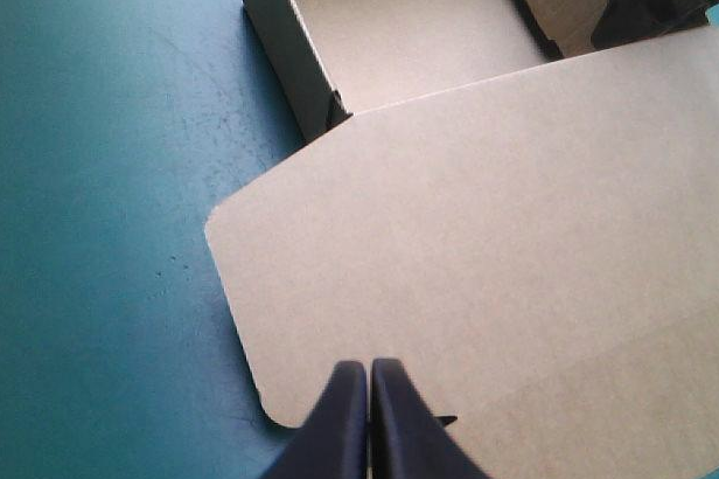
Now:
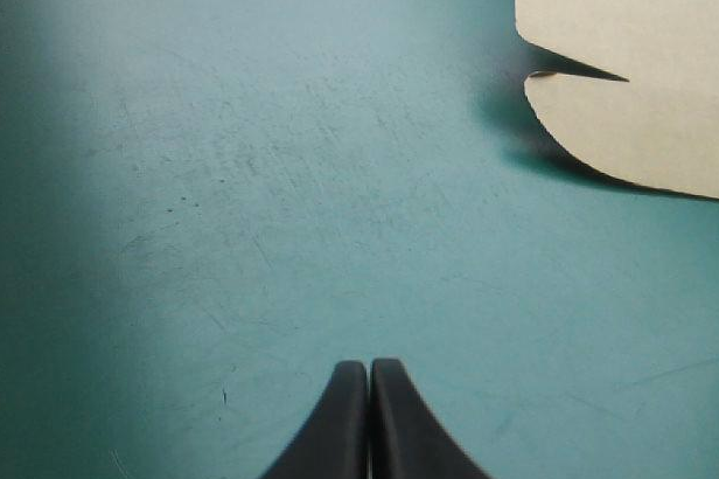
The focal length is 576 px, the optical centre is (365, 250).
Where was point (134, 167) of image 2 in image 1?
[121, 217]
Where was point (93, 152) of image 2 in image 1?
[78, 195]
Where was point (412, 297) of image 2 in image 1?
hidden
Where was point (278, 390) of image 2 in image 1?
out of view
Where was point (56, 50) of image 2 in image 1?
[37, 40]
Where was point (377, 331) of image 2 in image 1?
hidden
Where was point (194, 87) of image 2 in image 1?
[188, 98]
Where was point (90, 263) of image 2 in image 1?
[75, 345]
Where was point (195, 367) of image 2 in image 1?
[173, 472]
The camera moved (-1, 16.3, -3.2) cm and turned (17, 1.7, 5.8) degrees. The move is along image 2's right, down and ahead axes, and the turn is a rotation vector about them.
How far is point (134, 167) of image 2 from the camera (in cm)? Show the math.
Same point in image 1: (121, 217)
Lens distortion: small
With the camera's turn undone = (121, 217) rotated by (-17, -1.7, -5.8) degrees = (98, 419)
Shift in y = 419 - 167 = 252 px
Pixels from centre = 419 - 250 = 169 px
Depth = (focal length * move down - pixels from centre * move ahead) / shift = (576 * 16.3 - 169 * (-3.2)) / 252 = (9388.8 - (-540.8)) / 252 = 9929.6 / 252 = 39.4 cm
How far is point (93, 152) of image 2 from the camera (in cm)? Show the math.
Same point in image 1: (78, 195)
Lens distortion: small
With the camera's turn undone = (78, 195) rotated by (-17, -1.7, -5.8) degrees = (54, 400)
Shift in y = 400 - 152 = 248 px
Pixels from centre = 400 - 250 = 150 px
Depth = (focal length * move down - pixels from centre * move ahead) / shift = (576 * 16.3 - 150 * (-3.2)) / 248 = (9388.8 - (-480)) / 248 = 9868.8 / 248 = 39.8 cm
